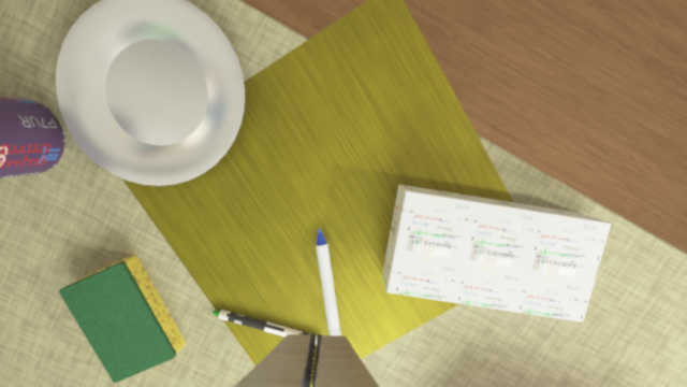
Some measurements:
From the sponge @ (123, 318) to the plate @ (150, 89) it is 8.2 inches.
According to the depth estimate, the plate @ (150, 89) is 12.1 inches from the camera.
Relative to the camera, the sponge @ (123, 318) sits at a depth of 12.6 inches.
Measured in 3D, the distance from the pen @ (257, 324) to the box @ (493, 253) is 8.9 inches.
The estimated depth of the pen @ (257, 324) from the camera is 13.3 inches.
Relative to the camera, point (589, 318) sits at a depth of 13.6 inches.
